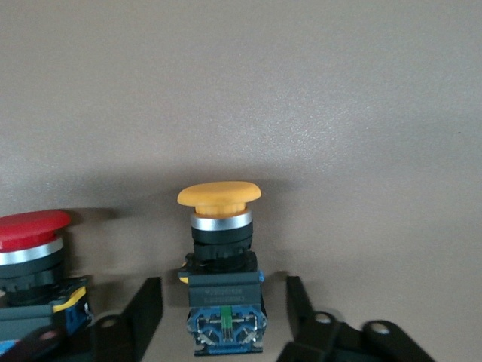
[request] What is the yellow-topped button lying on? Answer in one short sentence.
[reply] It is lying on a plain grey surface.
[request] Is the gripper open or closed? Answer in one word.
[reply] Open
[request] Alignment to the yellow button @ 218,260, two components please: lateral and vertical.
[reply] Left by 1mm, up by 26mm
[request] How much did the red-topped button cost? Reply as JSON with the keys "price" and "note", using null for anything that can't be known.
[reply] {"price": null, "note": "The photo doesn't show what the button cost, so I can't tell."}
